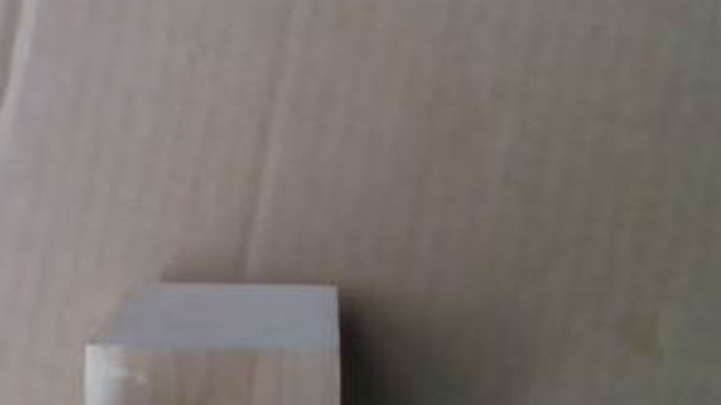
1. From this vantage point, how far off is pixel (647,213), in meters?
Around 0.318 m.
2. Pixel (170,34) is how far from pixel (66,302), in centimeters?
Just about 8.3 cm.
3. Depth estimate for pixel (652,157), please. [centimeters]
Close to 31.8 cm.
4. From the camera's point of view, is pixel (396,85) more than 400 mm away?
No.
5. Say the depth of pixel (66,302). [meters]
0.309 m.
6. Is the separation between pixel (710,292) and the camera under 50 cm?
Yes.
